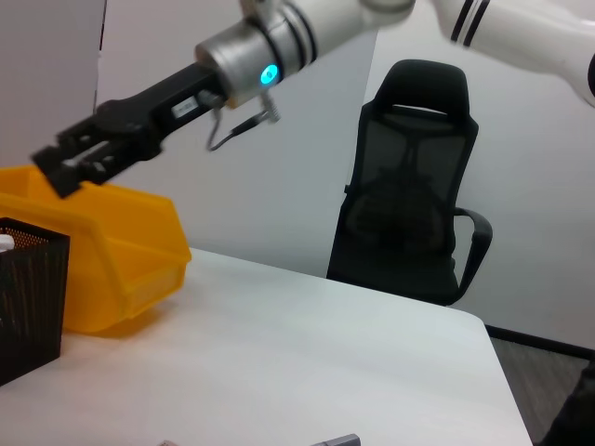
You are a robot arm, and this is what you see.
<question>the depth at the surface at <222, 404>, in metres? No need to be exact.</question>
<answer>0.47m, roughly.</answer>
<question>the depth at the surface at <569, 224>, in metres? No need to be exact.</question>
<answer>2.65m, roughly.</answer>
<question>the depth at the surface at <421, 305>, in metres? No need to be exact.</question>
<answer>0.80m, roughly.</answer>
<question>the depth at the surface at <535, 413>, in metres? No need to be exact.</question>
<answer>2.22m, roughly.</answer>
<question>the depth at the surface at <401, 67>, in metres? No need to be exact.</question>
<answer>2.28m, roughly.</answer>
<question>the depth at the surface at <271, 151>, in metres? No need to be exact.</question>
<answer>0.86m, roughly.</answer>
